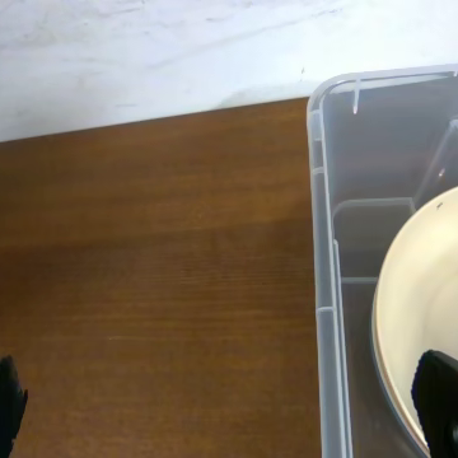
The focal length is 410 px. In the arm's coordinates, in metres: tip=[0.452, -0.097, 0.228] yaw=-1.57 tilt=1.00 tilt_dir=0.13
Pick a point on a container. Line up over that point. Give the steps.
Container: pixel (420, 131)
Where the gripper would land: (284, 439)
Gap right in the image: about 0.112 m
Gap up in the image: about 0.184 m
Image right, in the arm's axes = (cos(yaw), sin(yaw)) = (cos(-1.57), sin(-1.57)) = (0.001, -1.000)
Image up, in the arm's axes = (-sin(yaw), cos(yaw)) = (1.000, 0.001)
Move = gap right * image right + gap up * image up = 0.112 * (0.001, -1.000) + 0.184 * (1.000, 0.001) = (0.184, -0.112) m
Goal = tip + move = (0.452, -0.097) + (0.184, -0.112) = (0.636, -0.209) m
Length of the move = sqrt(0.184^2 + (-0.112)^2) = 0.215 m
Already lined up (within 0.02 m)? 0.215 >= 0.02, so no
